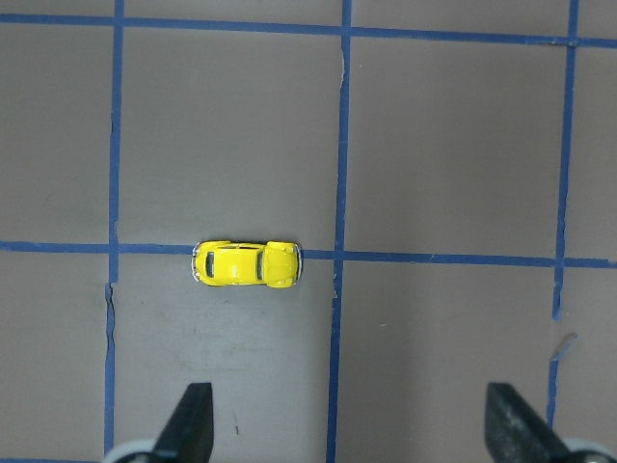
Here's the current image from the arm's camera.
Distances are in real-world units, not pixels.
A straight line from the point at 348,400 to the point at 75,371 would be 29.7 cm long.
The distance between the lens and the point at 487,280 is 48.8 cm.
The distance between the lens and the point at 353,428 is 49.0 cm.
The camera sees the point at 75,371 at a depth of 48.1 cm.
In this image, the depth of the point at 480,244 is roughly 48.7 cm.
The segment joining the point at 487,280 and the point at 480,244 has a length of 4.0 cm.
